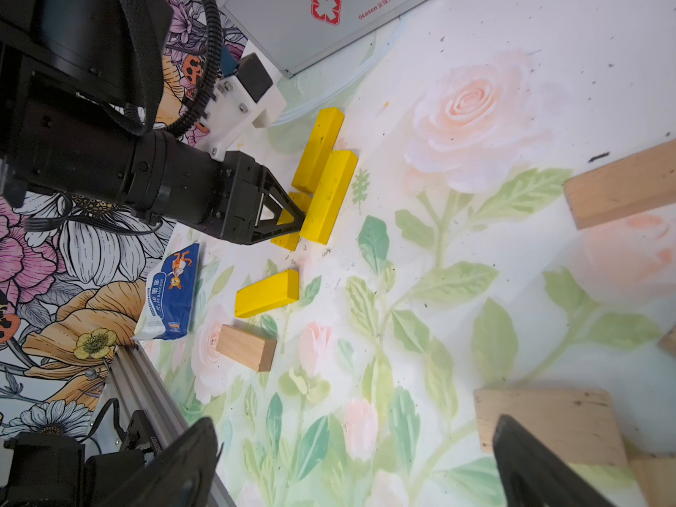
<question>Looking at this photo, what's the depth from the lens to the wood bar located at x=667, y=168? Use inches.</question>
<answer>5.2 inches</answer>
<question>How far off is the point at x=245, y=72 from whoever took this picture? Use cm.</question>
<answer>25.8 centimeters</answer>
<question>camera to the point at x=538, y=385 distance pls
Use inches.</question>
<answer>5.8 inches</answer>
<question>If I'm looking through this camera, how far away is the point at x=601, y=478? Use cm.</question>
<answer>12.2 centimeters</answer>
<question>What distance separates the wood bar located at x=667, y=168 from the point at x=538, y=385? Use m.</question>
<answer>0.120 meters</answer>
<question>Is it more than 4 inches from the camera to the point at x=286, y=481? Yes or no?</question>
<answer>Yes</answer>
